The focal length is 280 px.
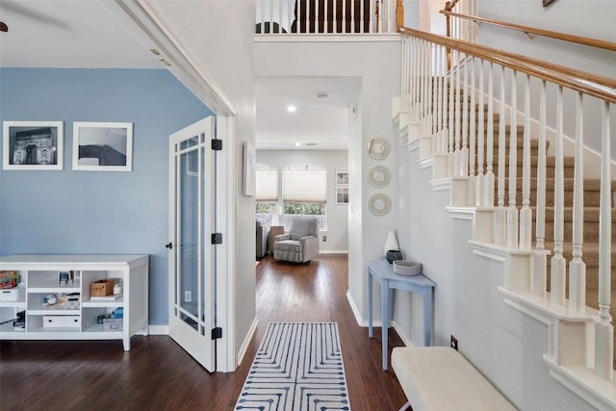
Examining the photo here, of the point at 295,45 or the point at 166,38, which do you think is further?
the point at 295,45

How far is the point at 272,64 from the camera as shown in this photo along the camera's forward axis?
10.4 ft

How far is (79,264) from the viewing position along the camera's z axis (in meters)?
2.50

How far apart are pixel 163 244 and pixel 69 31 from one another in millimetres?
1934

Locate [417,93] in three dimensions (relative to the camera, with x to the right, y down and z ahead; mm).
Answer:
(1021, -1043, 2637)

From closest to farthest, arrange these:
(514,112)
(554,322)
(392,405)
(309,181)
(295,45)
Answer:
(554,322)
(514,112)
(392,405)
(295,45)
(309,181)

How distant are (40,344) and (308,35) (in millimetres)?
4094

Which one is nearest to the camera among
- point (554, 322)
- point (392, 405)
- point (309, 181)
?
point (554, 322)

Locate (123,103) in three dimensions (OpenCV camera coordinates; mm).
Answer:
(-1866, -1033, 2857)

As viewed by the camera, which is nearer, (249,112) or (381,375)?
(381,375)

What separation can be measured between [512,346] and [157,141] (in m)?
3.22

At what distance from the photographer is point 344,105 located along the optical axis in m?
4.18

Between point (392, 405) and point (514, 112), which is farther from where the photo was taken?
point (392, 405)

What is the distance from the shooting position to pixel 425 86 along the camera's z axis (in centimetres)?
243

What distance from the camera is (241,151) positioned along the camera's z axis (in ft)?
8.01

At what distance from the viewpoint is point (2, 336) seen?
2.58m

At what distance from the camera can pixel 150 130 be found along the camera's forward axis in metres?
2.88

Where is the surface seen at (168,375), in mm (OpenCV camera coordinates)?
(-1066, 1306, 2164)

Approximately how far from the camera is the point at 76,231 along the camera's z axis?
282 cm

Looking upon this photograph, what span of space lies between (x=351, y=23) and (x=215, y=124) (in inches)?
83.5

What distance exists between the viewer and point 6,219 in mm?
2789

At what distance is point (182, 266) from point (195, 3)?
82.3 inches

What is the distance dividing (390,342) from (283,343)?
3.35 feet
